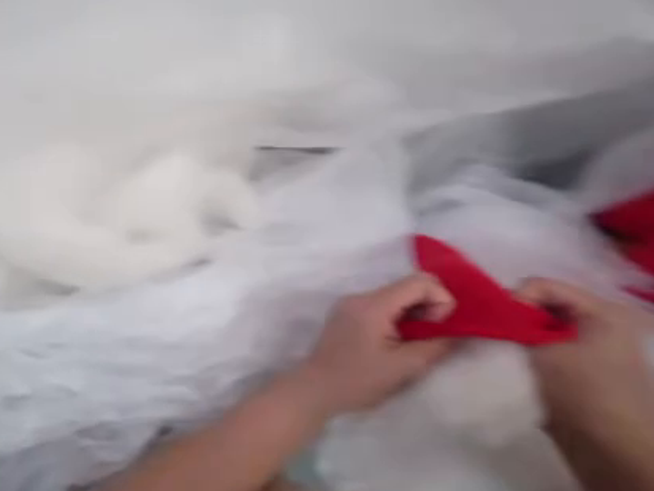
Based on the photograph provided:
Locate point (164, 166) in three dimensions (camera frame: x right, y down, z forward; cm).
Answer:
(-11.3, -7.7, 35.3)

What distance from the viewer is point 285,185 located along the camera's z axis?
454 mm

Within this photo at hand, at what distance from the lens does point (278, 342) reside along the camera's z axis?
361mm

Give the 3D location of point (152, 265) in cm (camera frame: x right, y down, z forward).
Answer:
(-12.1, 2.0, 35.0)

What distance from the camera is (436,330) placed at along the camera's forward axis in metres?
0.332

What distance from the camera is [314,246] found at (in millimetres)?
418

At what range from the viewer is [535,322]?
0.345 metres

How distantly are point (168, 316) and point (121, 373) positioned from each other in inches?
2.40

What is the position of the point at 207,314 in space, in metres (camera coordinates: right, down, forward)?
(-0.078, 0.063, 0.342)

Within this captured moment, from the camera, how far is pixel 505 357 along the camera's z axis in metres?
0.329

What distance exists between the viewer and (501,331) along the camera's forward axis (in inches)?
13.24

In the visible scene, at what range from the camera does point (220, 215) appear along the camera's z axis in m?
0.383

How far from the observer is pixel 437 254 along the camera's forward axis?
15.74 inches
